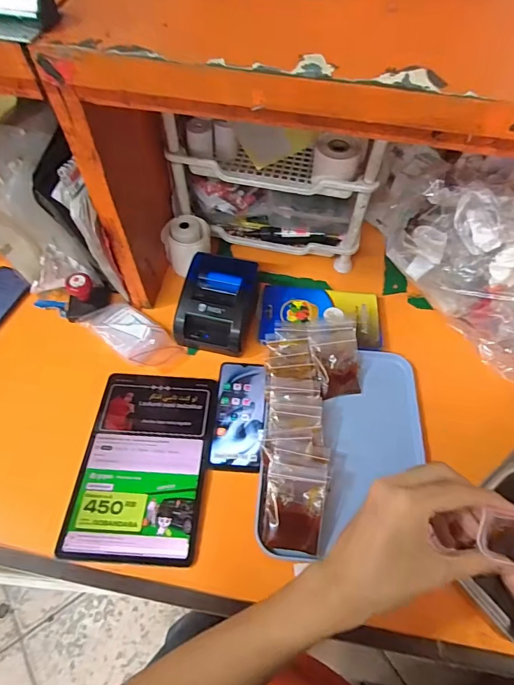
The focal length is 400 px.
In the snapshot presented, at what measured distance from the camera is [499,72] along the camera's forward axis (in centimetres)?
34.1

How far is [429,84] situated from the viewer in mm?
310

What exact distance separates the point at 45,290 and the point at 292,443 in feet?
1.52

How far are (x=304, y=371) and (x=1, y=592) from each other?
121.4 centimetres

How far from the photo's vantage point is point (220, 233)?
0.72 m

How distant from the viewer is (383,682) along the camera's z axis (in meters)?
1.06

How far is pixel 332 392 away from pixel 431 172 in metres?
0.34

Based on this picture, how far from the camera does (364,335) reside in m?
0.63

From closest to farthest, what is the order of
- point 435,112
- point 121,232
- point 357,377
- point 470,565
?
point 470,565, point 435,112, point 121,232, point 357,377

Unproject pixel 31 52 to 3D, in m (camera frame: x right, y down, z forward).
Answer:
(-0.187, -0.240, 0.331)

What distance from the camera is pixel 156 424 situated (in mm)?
571

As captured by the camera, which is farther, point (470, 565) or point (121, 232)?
point (121, 232)

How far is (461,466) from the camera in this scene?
23.88 inches

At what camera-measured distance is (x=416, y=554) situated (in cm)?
27.1

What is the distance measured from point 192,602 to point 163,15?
1.942 feet

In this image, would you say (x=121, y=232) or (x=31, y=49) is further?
(x=121, y=232)

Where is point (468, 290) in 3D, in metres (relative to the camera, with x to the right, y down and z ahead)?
(0.302, -0.075, 0.566)

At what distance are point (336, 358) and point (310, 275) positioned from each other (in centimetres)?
20.2

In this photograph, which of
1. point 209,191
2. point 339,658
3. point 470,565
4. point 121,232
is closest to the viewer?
point 470,565

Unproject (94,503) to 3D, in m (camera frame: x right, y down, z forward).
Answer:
(-0.204, 0.202, 0.502)

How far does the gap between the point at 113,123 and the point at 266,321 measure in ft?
1.14

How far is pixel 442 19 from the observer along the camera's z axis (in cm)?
37.5

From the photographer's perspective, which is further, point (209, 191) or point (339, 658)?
point (339, 658)
